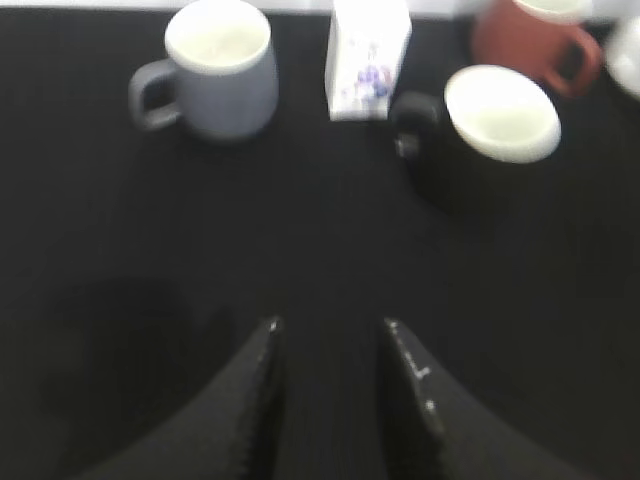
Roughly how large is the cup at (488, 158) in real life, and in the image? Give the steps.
Physical size: about 12.5 cm
Edge pixels: (453, 75), (509, 209)
Size in pixels = sqrt((509 - 453)^2 + (209 - 75)^2) = 145 px
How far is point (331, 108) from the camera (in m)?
0.45
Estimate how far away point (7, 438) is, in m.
0.30
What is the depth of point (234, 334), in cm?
34.5
